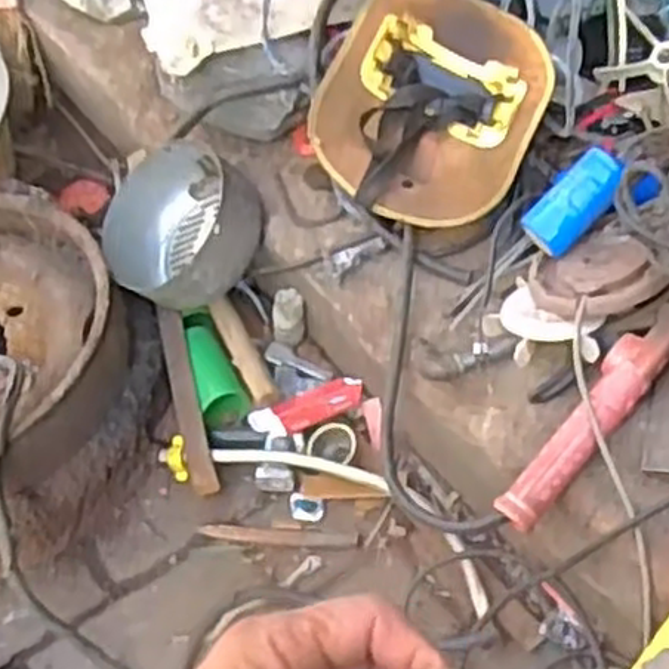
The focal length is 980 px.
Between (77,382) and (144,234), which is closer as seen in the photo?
(77,382)

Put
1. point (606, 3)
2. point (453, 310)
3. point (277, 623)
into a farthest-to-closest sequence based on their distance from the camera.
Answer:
point (606, 3) → point (453, 310) → point (277, 623)

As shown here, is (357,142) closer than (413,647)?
No

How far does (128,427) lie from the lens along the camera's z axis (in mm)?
1087

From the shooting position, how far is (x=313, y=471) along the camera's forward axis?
105.7 cm

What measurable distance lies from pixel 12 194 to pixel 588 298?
712 mm

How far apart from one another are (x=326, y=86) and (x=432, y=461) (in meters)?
0.398

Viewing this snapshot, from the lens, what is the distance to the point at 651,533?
0.810 metres

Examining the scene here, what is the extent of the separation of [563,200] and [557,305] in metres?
0.099

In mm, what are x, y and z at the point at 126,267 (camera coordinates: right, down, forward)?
(-241, -77, 1196)

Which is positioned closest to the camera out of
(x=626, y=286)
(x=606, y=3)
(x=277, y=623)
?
(x=277, y=623)

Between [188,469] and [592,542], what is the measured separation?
46.1 cm

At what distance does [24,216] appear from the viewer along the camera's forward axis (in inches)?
47.79

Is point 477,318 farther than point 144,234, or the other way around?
point 144,234

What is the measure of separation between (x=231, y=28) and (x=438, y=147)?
276mm

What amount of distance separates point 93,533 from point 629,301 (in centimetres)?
61.2

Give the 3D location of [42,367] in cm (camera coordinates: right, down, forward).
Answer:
(-31.1, 3.8, 109.6)

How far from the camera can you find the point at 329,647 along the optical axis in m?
0.344

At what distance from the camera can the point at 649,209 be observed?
80.8 cm

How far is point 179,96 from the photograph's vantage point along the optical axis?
3.908 feet

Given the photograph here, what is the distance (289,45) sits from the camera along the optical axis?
109.5 cm

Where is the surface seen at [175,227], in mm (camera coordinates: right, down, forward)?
(-186, -126, 1206)

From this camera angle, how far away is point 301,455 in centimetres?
106.4
